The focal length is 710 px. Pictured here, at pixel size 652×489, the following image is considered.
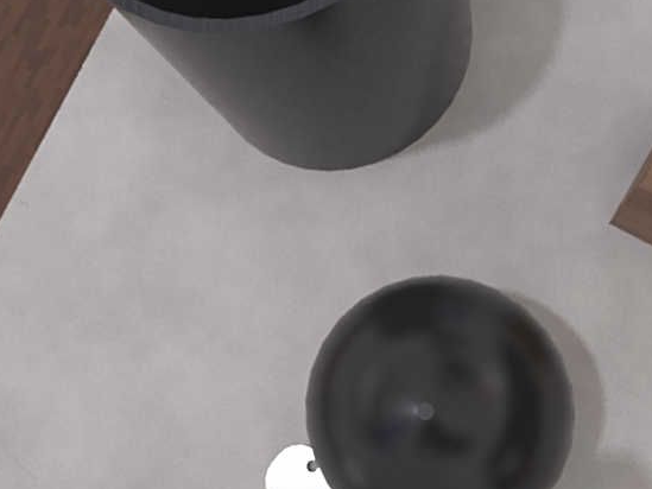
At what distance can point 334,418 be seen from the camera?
158 millimetres

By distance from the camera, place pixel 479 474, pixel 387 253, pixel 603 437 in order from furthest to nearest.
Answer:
pixel 387 253 → pixel 603 437 → pixel 479 474

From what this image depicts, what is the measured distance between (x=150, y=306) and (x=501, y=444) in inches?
5.24

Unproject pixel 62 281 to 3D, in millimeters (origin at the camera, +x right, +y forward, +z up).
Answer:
(-89, 246, -13)

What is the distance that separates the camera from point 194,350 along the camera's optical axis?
0.757 feet

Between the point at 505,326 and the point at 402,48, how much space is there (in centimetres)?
7.0

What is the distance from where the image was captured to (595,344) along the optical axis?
204 mm

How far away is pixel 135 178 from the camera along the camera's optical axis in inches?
9.75

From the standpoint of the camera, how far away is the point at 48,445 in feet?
0.77

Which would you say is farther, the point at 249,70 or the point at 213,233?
the point at 213,233

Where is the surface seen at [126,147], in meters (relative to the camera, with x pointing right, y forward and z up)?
(-0.069, 0.251, 0.033)

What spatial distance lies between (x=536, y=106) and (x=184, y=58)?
0.11m

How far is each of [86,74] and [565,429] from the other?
0.660 feet

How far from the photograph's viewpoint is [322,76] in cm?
16.5

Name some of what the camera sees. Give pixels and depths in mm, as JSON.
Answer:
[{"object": "ball", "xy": [440, 408], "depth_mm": 146}]

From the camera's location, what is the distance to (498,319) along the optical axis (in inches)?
6.21

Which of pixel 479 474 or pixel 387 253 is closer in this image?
pixel 479 474

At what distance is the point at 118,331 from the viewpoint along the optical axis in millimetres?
238
